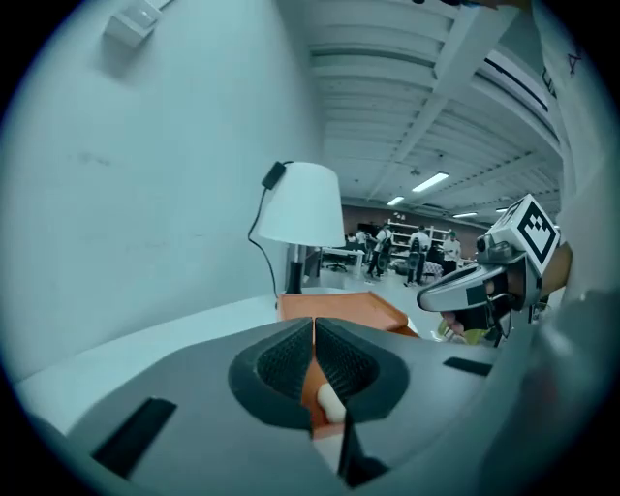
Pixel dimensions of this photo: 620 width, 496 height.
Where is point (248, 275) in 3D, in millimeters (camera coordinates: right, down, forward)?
(-272, 132, 584)

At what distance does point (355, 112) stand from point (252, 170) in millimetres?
1961

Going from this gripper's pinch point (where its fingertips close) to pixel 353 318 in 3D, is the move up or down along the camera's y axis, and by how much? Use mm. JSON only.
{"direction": "down", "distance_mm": 88}

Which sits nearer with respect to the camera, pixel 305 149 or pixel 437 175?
pixel 305 149

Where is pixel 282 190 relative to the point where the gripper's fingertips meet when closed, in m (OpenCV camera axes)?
(-0.069, -0.163, 0.171)

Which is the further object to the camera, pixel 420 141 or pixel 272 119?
pixel 420 141

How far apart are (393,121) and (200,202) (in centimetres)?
243.8

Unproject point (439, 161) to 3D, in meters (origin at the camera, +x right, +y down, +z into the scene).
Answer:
(2.360, -1.559, 1.990)

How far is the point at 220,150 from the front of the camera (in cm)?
34.2

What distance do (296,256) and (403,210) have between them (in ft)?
15.433

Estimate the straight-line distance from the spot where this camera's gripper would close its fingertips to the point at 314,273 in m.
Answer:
1.519

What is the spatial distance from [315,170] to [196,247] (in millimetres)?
356

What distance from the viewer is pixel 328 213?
0.966 ft

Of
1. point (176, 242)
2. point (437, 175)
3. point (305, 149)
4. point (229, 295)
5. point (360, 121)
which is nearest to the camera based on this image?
point (176, 242)

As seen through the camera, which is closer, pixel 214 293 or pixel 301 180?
pixel 301 180

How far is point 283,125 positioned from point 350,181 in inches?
141.83

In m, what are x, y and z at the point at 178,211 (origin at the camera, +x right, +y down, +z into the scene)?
(-0.311, -0.077, 0.265)

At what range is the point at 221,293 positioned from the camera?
43.2 cm

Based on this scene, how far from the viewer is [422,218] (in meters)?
3.891

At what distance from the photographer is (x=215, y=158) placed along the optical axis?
33.4cm

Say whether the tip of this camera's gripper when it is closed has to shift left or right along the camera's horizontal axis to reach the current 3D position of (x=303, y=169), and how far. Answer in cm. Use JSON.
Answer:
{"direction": "left", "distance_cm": 2.6}

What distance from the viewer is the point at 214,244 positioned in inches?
15.47

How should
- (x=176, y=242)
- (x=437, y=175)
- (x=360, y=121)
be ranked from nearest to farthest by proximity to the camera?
(x=176, y=242)
(x=360, y=121)
(x=437, y=175)

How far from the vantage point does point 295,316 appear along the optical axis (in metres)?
0.243

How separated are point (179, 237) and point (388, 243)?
3.971 m

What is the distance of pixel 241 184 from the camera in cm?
47.0

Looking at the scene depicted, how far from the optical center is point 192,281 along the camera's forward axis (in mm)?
320
